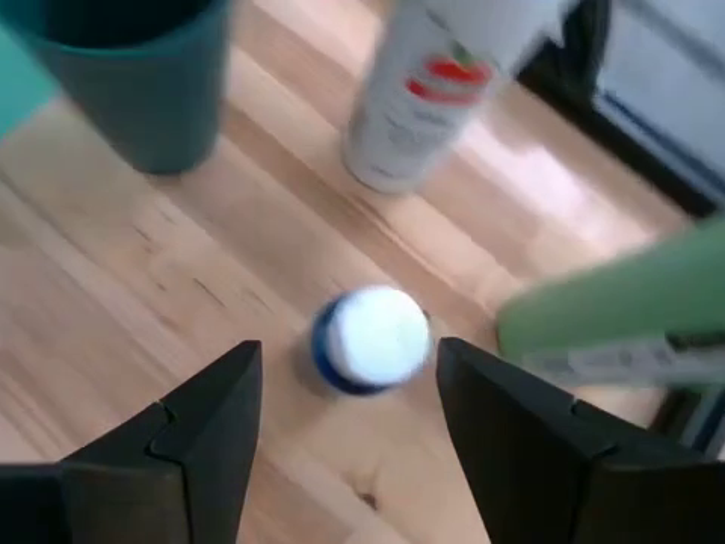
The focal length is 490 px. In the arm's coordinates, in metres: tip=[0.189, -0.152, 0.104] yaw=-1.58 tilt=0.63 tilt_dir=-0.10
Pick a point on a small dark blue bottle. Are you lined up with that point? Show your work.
Small dark blue bottle: pixel (370, 340)
Spot straight below the gripper: (343, 366)
Error right in the picture ≈ 0.007 m
Error up in the picture ≈ 0.007 m
Picture right, in the arm's axes = (cos(yaw), sin(yaw)) = (cos(-1.58), sin(-1.58)) = (-0.009, -1.000)
Picture up, in the arm's axes = (-sin(yaw), cos(yaw)) = (1.000, -0.009)
Move = error right × picture right + error up × picture up = 0.007 × (-0.009, -1.000) + 0.007 × (1.000, -0.009) = (0.007, -0.007) m
Target = tip + move = (0.189, -0.152) + (0.007, -0.007) = (0.196, -0.159) m
Distance to move = √(0.007² + (-0.007)²) = 0.010 m
Lined up (within 0.02 m)? 0.010 < 0.02, so yes
